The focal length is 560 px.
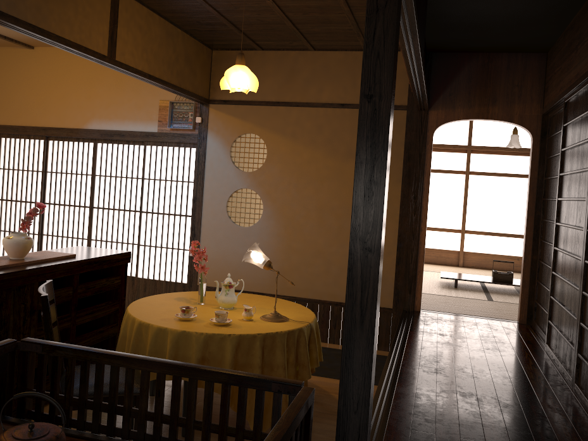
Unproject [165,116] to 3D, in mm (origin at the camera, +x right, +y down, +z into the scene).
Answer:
(-1443, -1173, 6256)

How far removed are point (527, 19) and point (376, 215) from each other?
332 cm

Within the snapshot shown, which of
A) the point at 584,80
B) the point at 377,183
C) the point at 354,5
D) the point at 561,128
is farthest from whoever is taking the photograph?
the point at 561,128

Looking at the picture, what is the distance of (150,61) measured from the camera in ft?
15.9

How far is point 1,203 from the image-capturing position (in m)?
6.88

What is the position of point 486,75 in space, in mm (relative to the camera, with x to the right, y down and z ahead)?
(1867, -1406, 5390)

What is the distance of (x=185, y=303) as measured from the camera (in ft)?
13.5

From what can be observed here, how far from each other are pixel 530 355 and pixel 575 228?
1123mm

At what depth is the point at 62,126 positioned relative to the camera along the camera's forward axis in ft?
21.7

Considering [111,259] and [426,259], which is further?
[426,259]

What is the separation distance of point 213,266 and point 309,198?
131cm

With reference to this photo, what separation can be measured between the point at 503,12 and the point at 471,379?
2.69 meters

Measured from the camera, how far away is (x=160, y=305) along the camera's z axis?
157 inches

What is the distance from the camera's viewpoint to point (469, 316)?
18.4 ft

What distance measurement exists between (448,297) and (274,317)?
3397 millimetres

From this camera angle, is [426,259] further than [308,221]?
Yes

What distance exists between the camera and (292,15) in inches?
185

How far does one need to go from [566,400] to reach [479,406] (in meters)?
0.61

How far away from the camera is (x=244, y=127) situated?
6034 millimetres

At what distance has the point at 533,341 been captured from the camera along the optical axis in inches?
187

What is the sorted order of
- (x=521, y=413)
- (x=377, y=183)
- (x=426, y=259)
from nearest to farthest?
(x=377, y=183)
(x=521, y=413)
(x=426, y=259)

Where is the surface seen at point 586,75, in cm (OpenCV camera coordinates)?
(193, -96, 367)

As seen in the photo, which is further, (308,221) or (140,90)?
(140,90)
